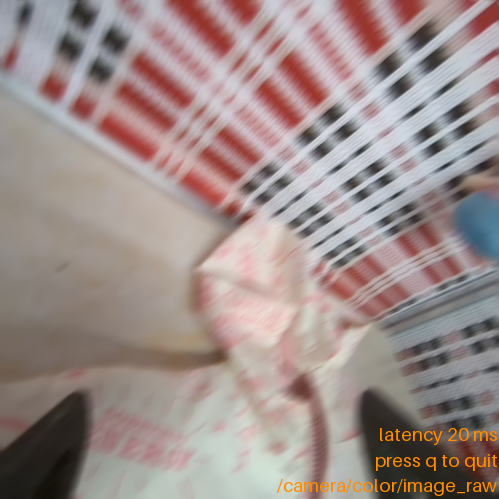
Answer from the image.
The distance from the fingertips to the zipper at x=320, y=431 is 21 centimetres.
